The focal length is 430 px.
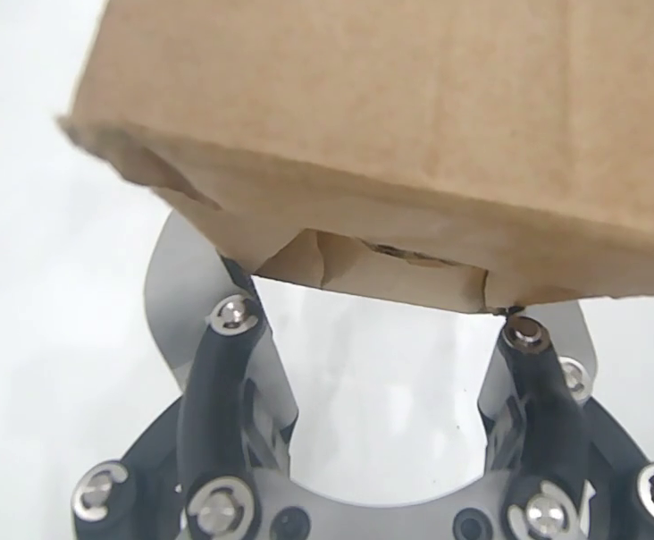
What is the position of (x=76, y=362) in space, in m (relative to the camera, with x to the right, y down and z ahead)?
(-0.122, 0.045, 0.228)

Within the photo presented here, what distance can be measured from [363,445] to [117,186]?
20.4 cm

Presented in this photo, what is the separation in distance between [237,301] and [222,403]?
0.024 metres

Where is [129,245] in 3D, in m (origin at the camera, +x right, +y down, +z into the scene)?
(-0.110, -0.014, 0.253)

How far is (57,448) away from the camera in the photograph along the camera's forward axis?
213 mm

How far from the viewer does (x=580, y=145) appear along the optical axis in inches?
1.62

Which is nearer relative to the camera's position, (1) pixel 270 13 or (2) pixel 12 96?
(1) pixel 270 13

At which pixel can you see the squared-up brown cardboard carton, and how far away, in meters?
[448, 43], 0.043 meters

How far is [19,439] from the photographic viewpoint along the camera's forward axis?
8.42 inches

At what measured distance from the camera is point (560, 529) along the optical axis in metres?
0.056

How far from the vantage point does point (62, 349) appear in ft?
0.757

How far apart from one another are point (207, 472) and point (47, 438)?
0.187 meters

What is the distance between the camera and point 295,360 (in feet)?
0.757

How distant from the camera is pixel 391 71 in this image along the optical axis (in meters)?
0.043

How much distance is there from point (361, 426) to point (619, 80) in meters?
0.204

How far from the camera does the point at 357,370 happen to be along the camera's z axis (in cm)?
23.0

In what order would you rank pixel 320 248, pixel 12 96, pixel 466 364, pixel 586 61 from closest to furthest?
pixel 586 61 < pixel 320 248 < pixel 466 364 < pixel 12 96

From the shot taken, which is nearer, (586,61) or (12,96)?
(586,61)
